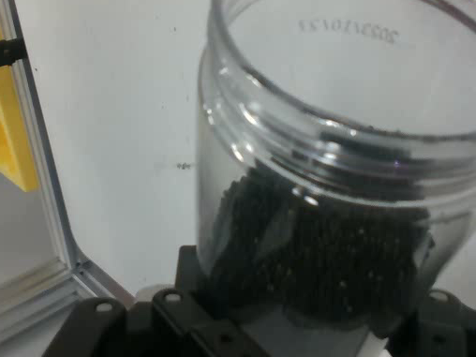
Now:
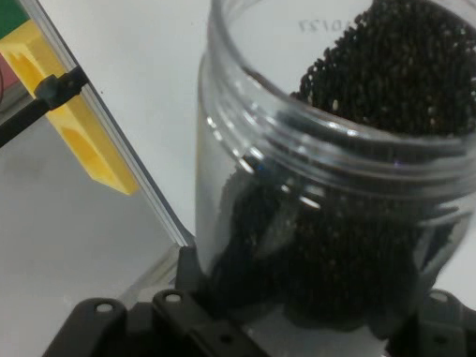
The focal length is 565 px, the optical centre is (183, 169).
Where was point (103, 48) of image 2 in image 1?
[54, 21]
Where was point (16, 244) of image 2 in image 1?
out of view
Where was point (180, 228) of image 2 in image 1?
[68, 240]
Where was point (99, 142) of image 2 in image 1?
[13, 127]
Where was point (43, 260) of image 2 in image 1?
out of view
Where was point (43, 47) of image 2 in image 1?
out of view
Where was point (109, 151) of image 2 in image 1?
[20, 139]
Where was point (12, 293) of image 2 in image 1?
out of view
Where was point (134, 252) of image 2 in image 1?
[9, 256]
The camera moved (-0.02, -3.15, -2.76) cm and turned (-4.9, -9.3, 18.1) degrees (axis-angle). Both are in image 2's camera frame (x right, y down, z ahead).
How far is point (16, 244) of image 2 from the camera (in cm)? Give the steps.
In image 1: out of view, so can't triangulate
Estimated depth ≈ 140.7 cm
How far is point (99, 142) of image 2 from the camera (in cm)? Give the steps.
In image 1: (13, 127)
Lens distortion: small
With the camera's turn undone = (13, 127) rotated by (4.9, 9.3, -18.1) degrees = (95, 120)
Shift in y = 120 − 142 = -22 px
Pixels from centre = 120 − 169 = -49 px
Depth = (focal length × move down − pixels from centre × move ahead) / shift = (565 × (-3.15) − (-49) × (-2.76)) / (-22) = (-1779.75 − 135.24) / (-22) = -1914.99 / (-22) = 87.0 cm
